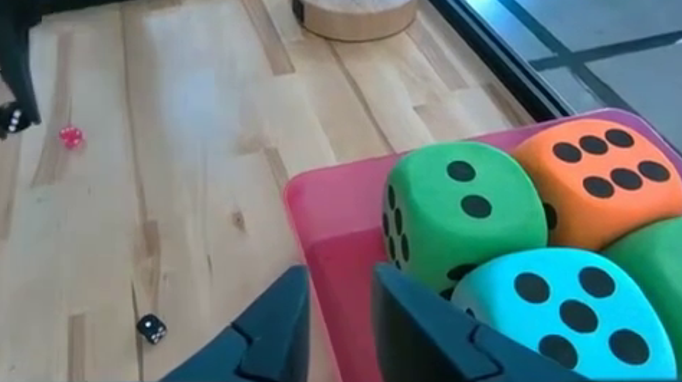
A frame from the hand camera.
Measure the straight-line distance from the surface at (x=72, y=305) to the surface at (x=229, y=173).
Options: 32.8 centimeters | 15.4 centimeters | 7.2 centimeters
15.4 centimeters

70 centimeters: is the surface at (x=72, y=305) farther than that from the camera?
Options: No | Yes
No

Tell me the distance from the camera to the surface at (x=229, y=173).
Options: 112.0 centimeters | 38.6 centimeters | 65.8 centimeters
38.6 centimeters

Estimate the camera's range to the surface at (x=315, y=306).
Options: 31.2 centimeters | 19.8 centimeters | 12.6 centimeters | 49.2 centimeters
31.2 centimeters

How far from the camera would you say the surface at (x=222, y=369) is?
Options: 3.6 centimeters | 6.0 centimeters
6.0 centimeters

